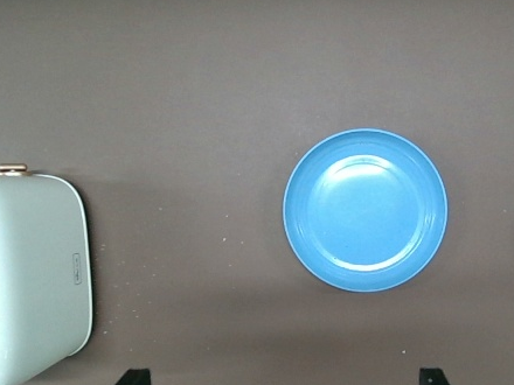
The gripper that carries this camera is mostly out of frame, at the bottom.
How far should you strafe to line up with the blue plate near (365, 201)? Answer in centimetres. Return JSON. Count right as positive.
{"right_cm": 7.1}
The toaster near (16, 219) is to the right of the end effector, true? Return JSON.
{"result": false}
